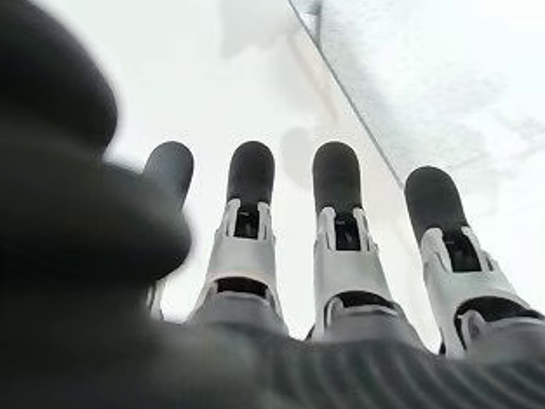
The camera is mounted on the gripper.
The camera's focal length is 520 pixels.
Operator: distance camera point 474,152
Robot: 0.563 metres.
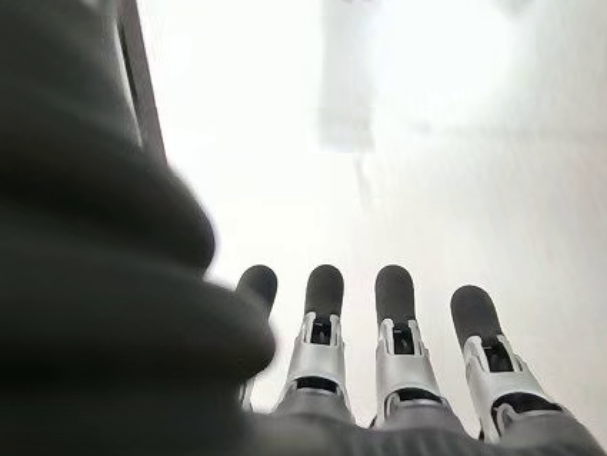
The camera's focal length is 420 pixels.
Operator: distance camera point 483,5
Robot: 0.524 metres.
